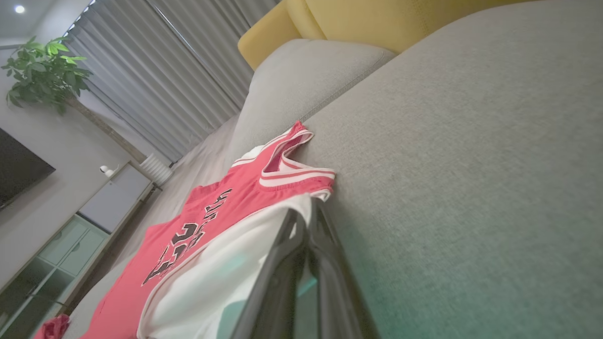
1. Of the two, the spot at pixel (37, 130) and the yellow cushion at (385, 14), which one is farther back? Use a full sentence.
Of the spot at pixel (37, 130) and the yellow cushion at (385, 14), the one with the larger depth is the spot at pixel (37, 130).
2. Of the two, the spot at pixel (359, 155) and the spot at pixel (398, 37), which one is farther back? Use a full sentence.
Of the spot at pixel (359, 155) and the spot at pixel (398, 37), the one with the larger depth is the spot at pixel (398, 37).
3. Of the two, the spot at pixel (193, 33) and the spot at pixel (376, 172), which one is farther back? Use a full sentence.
Of the spot at pixel (193, 33) and the spot at pixel (376, 172), the one with the larger depth is the spot at pixel (193, 33).
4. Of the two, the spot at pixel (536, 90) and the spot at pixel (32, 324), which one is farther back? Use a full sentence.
Of the spot at pixel (536, 90) and the spot at pixel (32, 324), the one with the larger depth is the spot at pixel (32, 324).
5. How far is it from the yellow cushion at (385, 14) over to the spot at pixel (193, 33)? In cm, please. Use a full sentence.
Going straight from the yellow cushion at (385, 14) to the spot at pixel (193, 33) covers 341.8 cm.
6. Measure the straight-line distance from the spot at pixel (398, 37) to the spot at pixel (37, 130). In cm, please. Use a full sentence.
The estimated distance from the spot at pixel (37, 130) to the spot at pixel (398, 37) is 348.0 cm.
